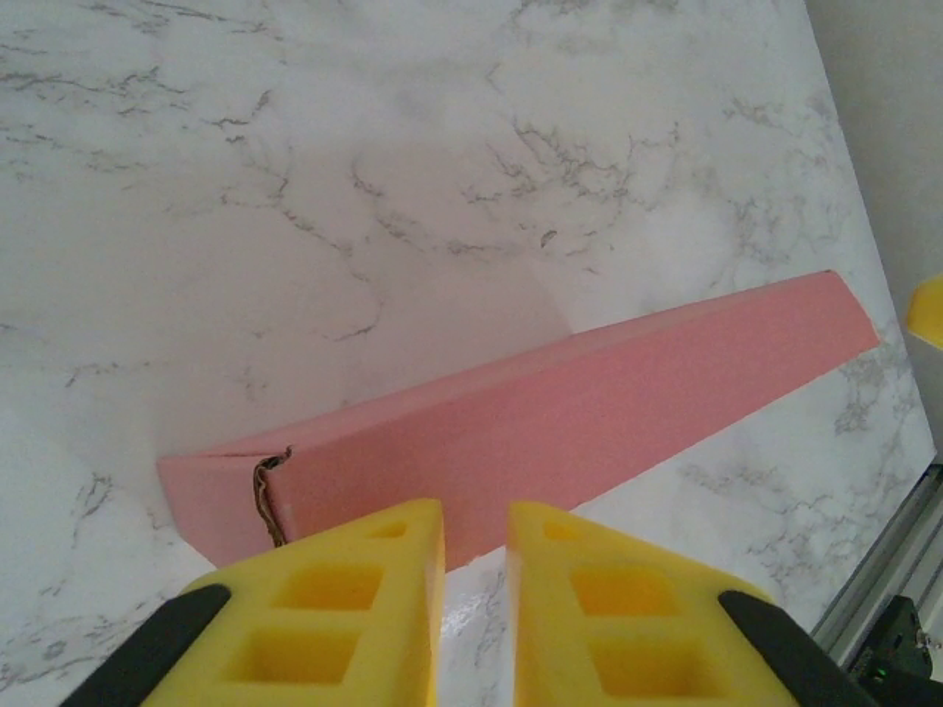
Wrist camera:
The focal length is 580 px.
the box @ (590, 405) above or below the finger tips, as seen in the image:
above
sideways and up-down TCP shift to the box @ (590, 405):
right by 23 mm; up by 4 mm
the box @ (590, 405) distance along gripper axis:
30 mm
